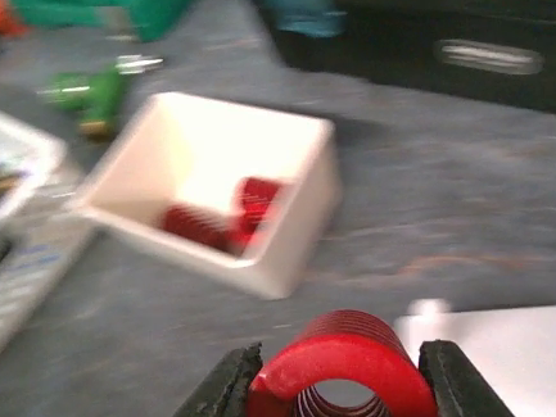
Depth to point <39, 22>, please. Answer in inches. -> 24.2 in
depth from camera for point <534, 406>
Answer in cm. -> 23.7 cm
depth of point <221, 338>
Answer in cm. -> 32.9 cm
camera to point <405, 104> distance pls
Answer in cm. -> 38.3 cm
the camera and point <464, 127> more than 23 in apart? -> no
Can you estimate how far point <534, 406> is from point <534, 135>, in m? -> 0.184 m
